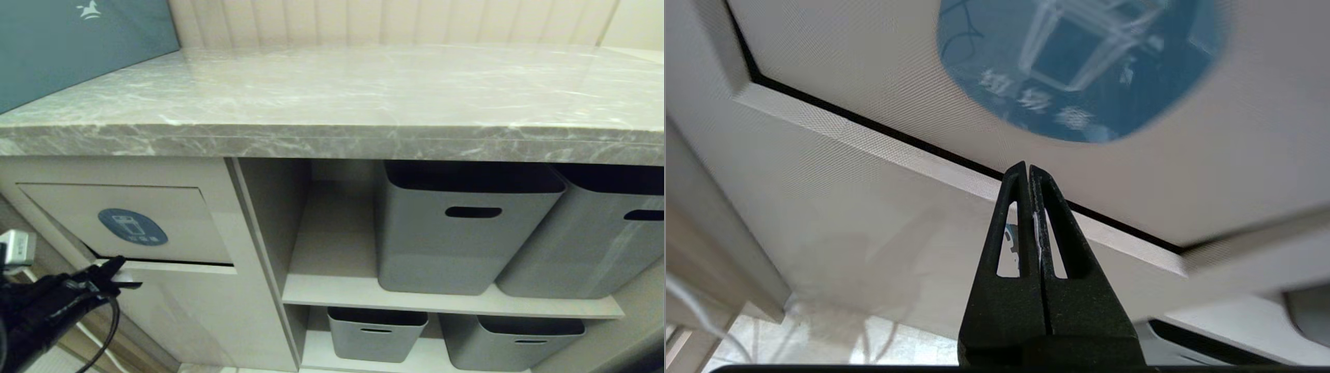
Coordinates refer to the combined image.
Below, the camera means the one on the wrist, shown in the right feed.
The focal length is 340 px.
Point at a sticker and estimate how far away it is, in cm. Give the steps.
Pixel: (1081, 63)
Edges: (945, 72), (1208, 72)
Apparent span = 1208 - 945 = 263 px
True span ≈ 9.2 cm
Depth = focal length × true span / apparent span = 340 × 9.2 / 263 = 11.9 cm
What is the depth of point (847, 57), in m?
0.14
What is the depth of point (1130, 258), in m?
0.22
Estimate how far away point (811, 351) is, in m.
0.59
